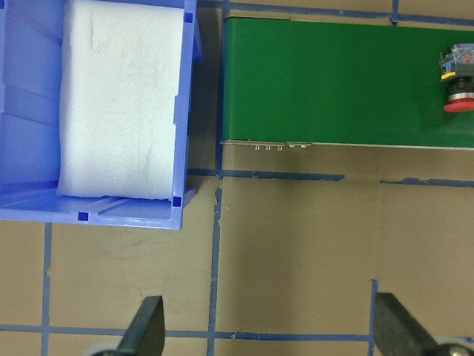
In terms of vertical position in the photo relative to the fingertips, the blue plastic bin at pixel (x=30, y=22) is further up.
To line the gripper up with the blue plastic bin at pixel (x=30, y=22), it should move 25 centimetres left and 21 centimetres up.
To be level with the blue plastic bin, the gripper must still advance 25 centimetres.
